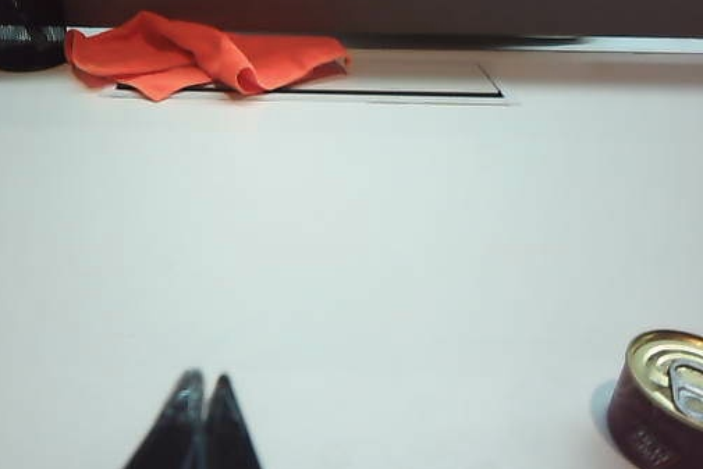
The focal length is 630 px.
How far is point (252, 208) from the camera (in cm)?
43.5
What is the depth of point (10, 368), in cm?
30.8
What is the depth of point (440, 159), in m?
0.500
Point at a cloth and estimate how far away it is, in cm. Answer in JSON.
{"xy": [160, 56], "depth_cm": 66.5}
